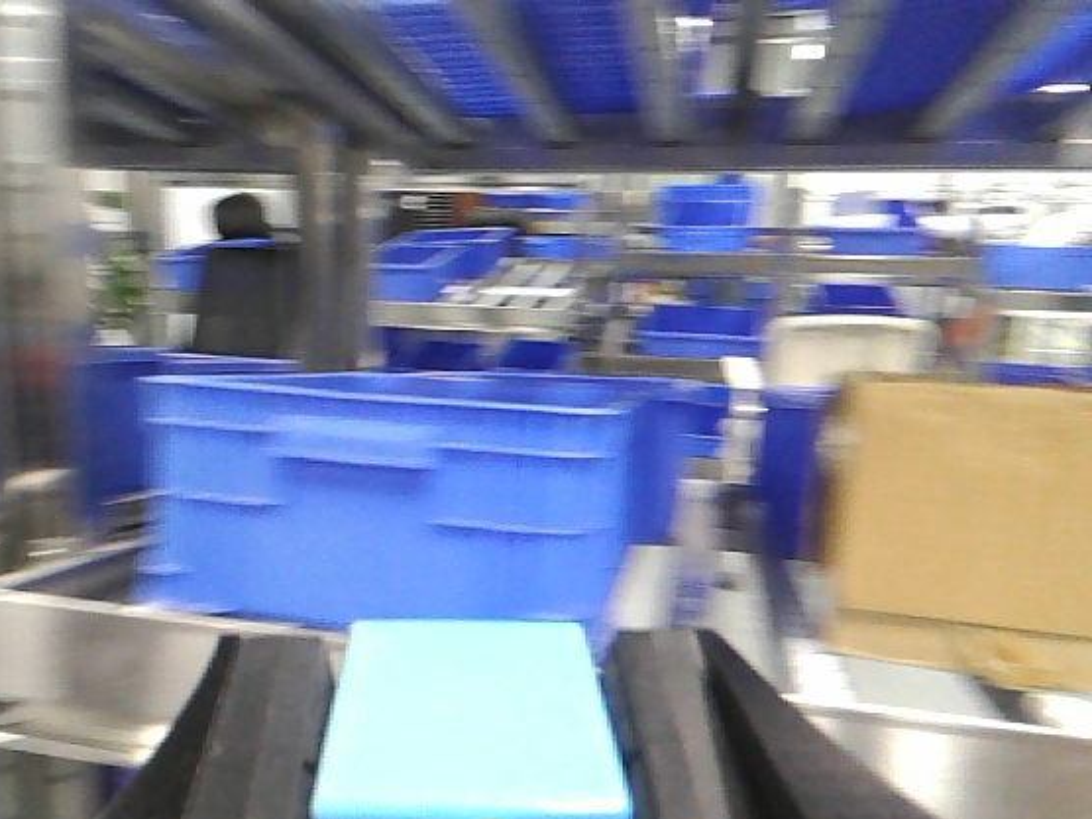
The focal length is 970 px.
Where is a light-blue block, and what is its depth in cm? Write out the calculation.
Location: (468, 737)
Endpoints: (315, 781), (625, 781)
Apparent span = 625 - 315 = 310 px
True span ≈ 2.9 cm
Distance from the camera = focal length × true span / apparent span = 970 × 2.9 / 310 = 9.1 cm
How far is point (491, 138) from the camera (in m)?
1.129
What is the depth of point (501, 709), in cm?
10.0
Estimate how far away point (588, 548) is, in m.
0.610
